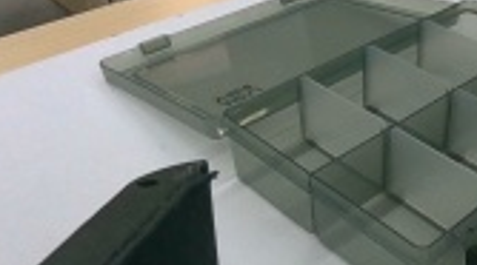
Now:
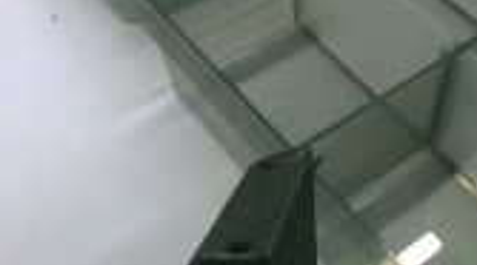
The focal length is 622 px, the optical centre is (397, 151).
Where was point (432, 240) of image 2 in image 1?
hidden
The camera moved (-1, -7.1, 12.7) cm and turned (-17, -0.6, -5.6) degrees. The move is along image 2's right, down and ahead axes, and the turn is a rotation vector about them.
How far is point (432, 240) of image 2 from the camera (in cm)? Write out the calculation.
Same point in image 1: hidden, so can't triangulate
Depth by eye ≈ 16.5 cm
